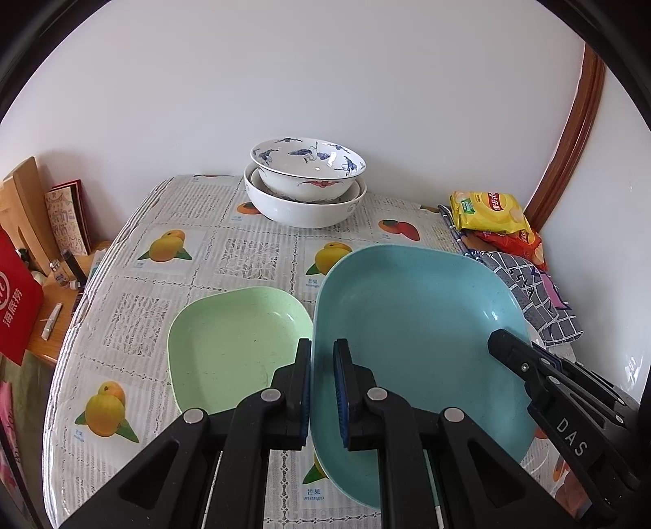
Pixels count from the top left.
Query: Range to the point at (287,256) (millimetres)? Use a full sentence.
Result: Looking through the camera, the point at (287,256) is about 334 mm away.
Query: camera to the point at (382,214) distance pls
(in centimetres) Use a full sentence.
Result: The range from the camera to the point at (382,214) is 45.4 cm.
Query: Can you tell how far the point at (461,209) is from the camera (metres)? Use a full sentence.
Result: Along the camera's viewing axis, the point at (461,209) is 0.435 m out.
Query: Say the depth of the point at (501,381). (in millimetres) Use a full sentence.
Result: The point at (501,381) is at a depth of 126 mm.
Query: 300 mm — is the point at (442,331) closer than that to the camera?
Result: Yep.
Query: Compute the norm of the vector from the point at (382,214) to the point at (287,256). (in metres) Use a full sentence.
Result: The point at (382,214) and the point at (287,256) are 0.223 m apart.
